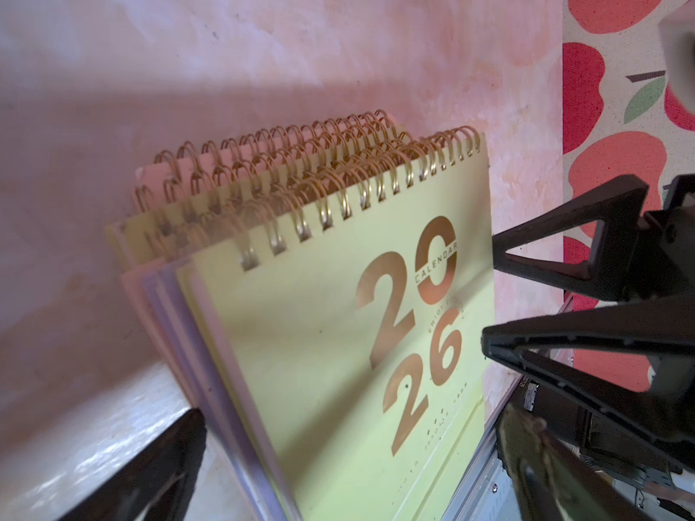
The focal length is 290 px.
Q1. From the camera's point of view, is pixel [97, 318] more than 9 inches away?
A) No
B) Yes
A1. A)

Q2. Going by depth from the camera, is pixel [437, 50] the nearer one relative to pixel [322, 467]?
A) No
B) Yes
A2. A)

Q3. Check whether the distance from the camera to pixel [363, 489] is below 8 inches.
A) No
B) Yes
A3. B)

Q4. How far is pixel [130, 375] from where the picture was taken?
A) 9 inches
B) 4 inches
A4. B)

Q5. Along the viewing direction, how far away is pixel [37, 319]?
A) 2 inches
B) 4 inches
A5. B)

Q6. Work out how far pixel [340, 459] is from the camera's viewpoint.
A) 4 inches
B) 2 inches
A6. A)

